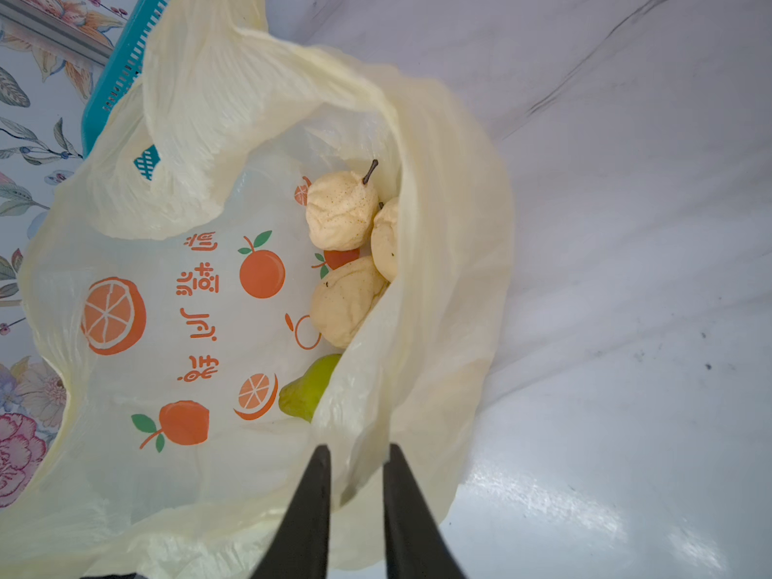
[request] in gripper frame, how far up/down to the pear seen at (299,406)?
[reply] Down 5.2 inches
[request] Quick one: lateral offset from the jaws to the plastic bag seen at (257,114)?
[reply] Left 1.8 inches
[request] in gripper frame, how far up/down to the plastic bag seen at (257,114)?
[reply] Up 3.3 inches
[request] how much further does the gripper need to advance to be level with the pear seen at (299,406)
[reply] Approximately 5.8 inches
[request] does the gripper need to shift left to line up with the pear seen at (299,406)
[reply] Yes
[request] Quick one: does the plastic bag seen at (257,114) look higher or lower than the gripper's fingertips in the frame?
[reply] Higher
